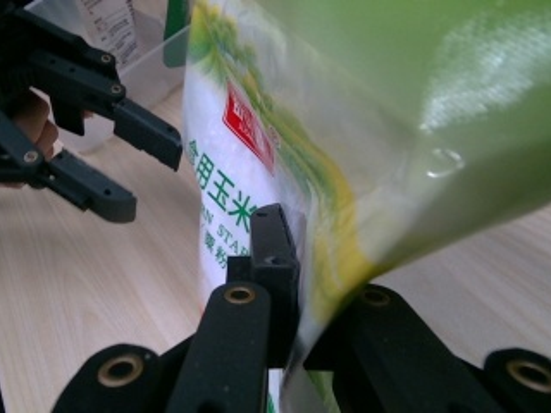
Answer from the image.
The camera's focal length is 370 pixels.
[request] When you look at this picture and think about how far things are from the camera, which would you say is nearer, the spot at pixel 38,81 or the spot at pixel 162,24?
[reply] spot at pixel 38,81
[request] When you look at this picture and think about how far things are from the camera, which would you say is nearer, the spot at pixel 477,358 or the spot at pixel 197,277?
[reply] spot at pixel 477,358
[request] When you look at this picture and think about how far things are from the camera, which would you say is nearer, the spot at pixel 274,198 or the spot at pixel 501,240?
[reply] spot at pixel 274,198
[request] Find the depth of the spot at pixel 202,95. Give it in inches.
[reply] 5.6
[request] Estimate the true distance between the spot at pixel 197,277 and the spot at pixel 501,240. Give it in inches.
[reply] 7.1
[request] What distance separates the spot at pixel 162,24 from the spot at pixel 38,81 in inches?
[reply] 7.6
